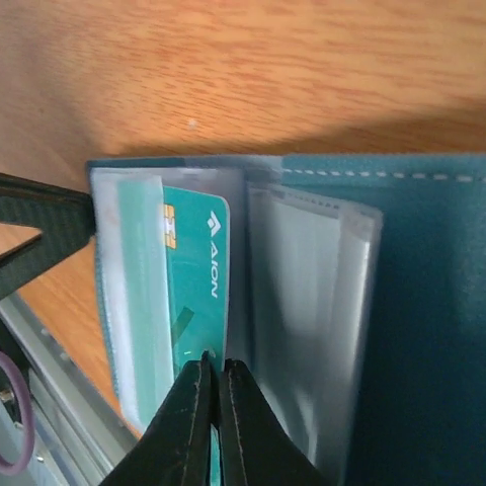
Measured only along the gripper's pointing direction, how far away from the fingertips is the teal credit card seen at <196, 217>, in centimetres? 1.4
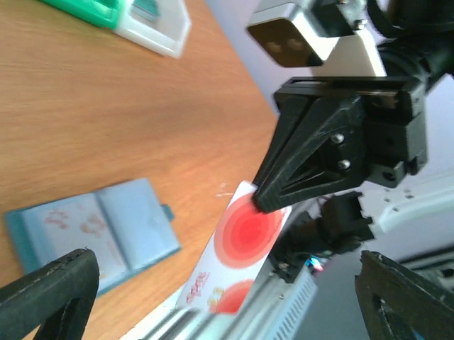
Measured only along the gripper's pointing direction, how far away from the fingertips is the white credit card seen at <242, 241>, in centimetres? 6.4
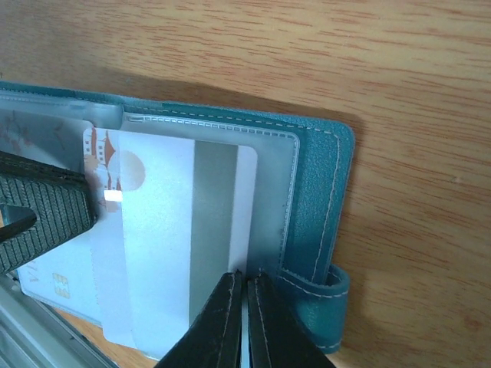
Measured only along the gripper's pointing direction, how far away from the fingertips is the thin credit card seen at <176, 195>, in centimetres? 0.8
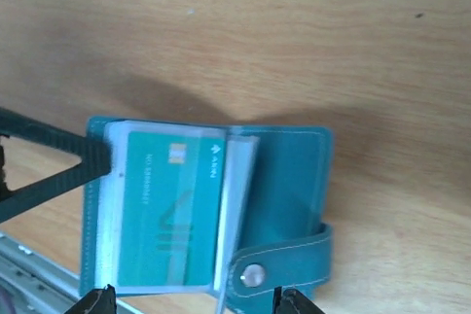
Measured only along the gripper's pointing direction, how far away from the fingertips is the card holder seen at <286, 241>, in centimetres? 6.1
